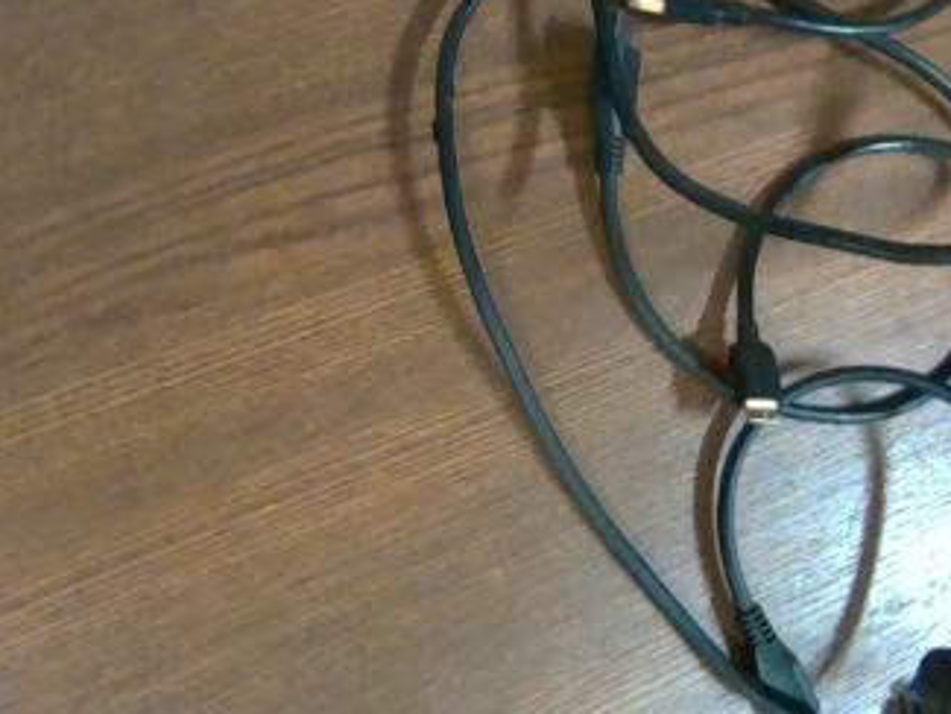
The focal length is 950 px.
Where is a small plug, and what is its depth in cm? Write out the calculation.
Location: (779, 671)
Edges: (738, 612), (809, 712)
Size in the image = √((809 - 738)² + (712 - 612)²) = 123 px
True size ≈ 4.1 cm
Depth = focal length · true size / size in the image = 950 · 4.1 / 123 = 31.7 cm
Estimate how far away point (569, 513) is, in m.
0.30
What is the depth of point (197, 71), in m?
0.29
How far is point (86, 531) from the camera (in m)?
0.27
